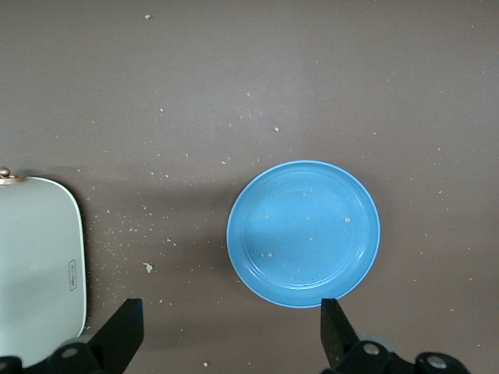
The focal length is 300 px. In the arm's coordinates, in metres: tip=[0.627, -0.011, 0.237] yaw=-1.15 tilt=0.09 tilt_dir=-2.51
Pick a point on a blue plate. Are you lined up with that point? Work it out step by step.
Blue plate: pixel (304, 231)
Going straight down, the gripper lands at: (240, 208)
Error right in the image ≈ 0.084 m
Error up in the image ≈ -0.039 m
Image right, in the arm's axes = (cos(yaw), sin(yaw)) = (cos(-1.15), sin(-1.15)) = (0.408, -0.913)
Image up, in the arm's axes = (-sin(yaw), cos(yaw)) = (0.913, 0.408)
Move = error right × image right + error up × image up = 0.084 × (0.408, -0.913) + (-0.039) × (0.913, 0.408) = (-0.001, -0.093) m
Goal = tip + move = (0.627, -0.011) + (-0.001, -0.093) = (0.626, -0.104) m
Length of the move = √((-0.001)² + (-0.093)²) = 0.093 m
Lined up (within 0.02 m)? 0.093 ≥ 0.02, so no
